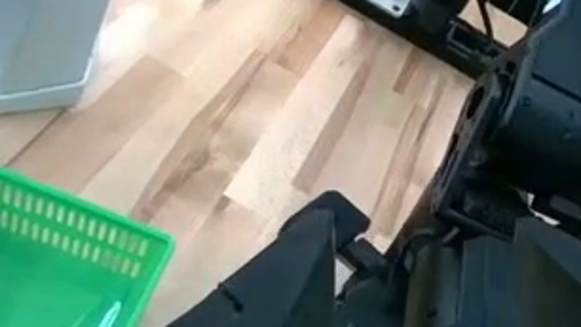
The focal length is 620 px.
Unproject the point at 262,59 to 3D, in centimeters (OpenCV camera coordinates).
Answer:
(-2.6, -10.6, 63.3)

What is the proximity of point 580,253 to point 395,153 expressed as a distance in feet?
1.755

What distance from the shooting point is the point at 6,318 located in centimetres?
41.9

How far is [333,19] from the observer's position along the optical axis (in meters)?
0.708

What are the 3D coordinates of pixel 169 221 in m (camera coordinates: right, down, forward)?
(-0.090, 0.044, 0.494)

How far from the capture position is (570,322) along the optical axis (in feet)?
0.258

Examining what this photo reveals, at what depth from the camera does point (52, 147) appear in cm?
50.3

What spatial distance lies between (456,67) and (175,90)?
345 mm

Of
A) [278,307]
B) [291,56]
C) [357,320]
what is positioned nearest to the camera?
[278,307]

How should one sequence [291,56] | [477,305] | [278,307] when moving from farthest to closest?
[291,56] → [477,305] → [278,307]

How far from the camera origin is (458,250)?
28.8cm

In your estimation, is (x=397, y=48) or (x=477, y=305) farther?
(x=397, y=48)

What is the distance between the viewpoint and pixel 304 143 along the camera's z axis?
58.5 cm

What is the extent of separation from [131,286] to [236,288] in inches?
15.49

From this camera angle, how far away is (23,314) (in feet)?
1.386

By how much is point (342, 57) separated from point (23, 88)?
32.2 centimetres

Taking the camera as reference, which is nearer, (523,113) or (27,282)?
(523,113)

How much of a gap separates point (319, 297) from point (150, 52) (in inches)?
21.22

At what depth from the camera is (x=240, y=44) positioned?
2.084 ft

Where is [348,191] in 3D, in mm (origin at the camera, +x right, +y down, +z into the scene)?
(55, 25, 566)

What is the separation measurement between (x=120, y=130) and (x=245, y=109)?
115 millimetres

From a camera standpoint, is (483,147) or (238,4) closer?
(483,147)

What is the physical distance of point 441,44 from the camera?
2.365 feet
